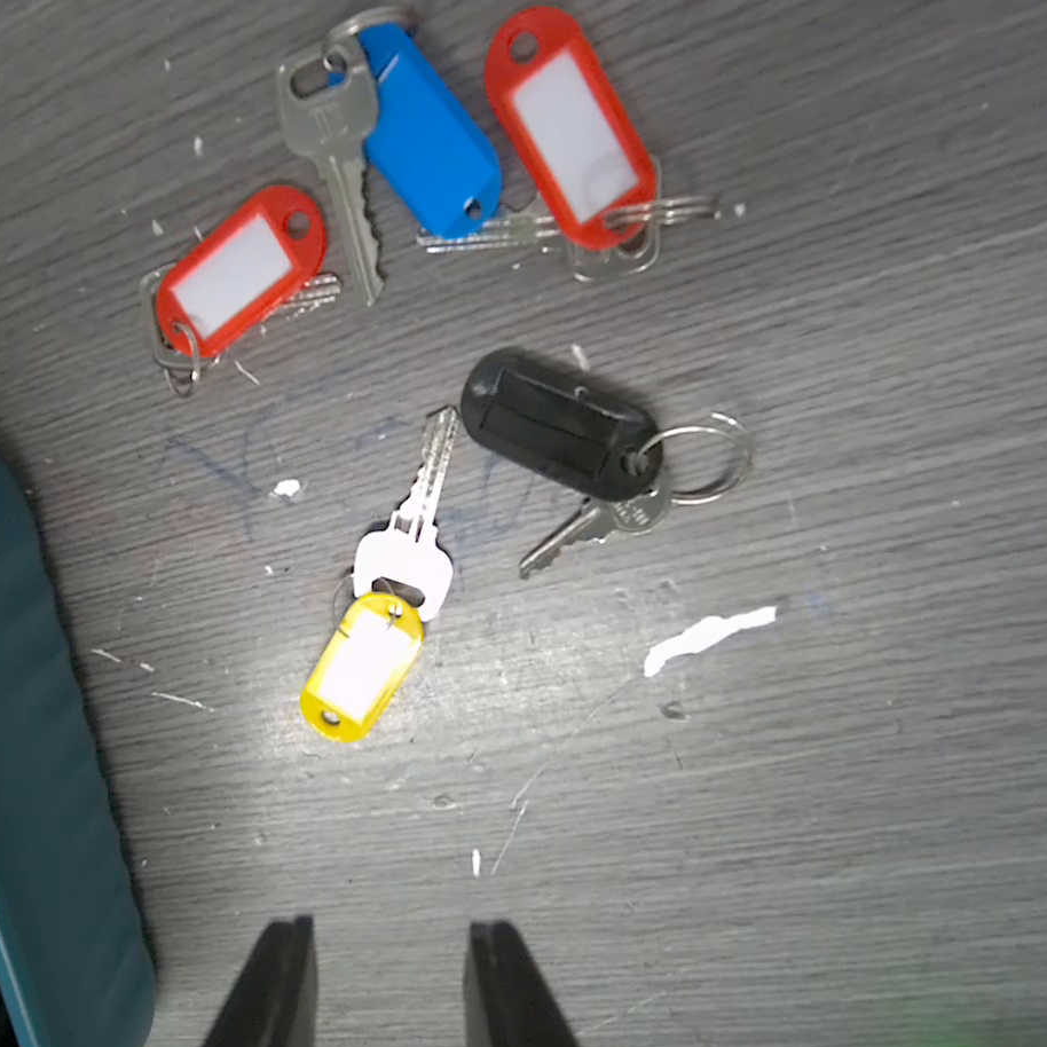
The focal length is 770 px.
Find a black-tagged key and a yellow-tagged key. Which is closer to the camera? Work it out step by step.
Black-tagged key: at (540, 415), depth ~ 18.3 cm
Yellow-tagged key: at (371, 648), depth ~ 20.9 cm
Compare the depths: 18.3 < 20.9
Closer: black-tagged key
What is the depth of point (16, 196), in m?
0.20
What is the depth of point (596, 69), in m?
0.16
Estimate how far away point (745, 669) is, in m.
0.19
